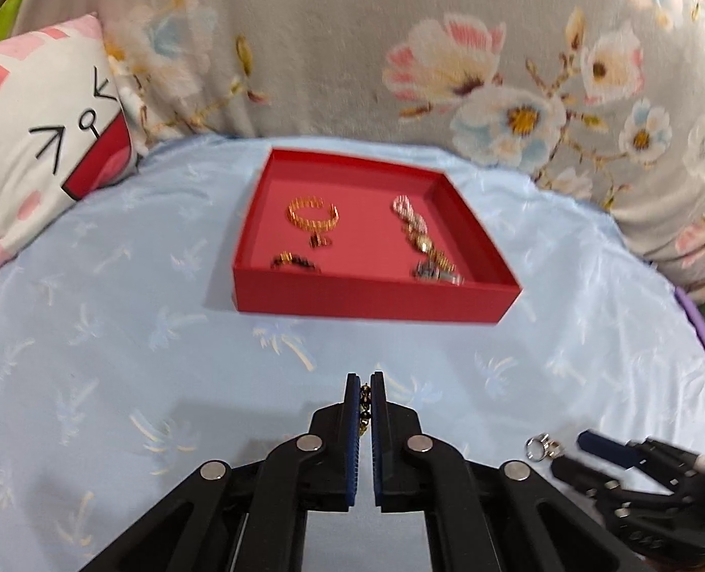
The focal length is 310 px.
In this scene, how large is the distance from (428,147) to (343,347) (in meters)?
0.433

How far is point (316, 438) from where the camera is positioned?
78 millimetres

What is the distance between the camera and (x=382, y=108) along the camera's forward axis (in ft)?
1.502

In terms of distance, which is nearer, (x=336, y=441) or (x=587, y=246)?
(x=336, y=441)

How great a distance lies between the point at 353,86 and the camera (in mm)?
424

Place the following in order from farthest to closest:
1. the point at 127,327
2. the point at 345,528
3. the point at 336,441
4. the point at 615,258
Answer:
the point at 615,258 → the point at 127,327 → the point at 345,528 → the point at 336,441

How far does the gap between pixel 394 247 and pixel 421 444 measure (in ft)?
0.920

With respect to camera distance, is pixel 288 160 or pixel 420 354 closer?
pixel 420 354

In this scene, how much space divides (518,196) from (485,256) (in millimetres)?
272

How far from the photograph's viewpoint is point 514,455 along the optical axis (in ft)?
0.595

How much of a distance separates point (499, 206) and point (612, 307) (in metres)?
0.246

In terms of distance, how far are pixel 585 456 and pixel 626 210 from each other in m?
0.670

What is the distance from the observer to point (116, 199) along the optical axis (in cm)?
31.8

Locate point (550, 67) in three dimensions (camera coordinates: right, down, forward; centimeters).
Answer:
(32.0, -37.0, 34.5)

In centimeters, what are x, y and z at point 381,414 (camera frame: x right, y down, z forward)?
(0.9, 4.0, 9.2)

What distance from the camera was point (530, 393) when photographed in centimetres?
22.6

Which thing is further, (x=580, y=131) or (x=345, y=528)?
(x=580, y=131)

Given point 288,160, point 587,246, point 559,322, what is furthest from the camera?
point 587,246

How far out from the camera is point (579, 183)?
532 mm

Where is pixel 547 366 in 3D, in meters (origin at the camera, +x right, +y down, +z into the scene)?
(0.188, 0.076, 0.252)

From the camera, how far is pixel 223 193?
0.359 m

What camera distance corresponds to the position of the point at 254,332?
8.89 inches

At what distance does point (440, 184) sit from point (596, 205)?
46.8 centimetres
